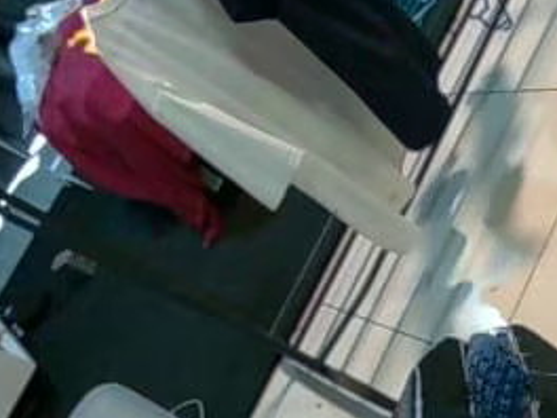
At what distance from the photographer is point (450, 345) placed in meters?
0.097

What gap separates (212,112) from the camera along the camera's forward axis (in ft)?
4.578

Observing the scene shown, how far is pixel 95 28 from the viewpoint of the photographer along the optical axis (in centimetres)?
134.8

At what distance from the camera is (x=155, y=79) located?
1383mm

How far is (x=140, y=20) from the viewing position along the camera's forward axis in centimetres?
134.3

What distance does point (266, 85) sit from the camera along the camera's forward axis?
1418 mm

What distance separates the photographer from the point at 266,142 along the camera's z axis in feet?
4.632

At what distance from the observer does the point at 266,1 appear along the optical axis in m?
1.292
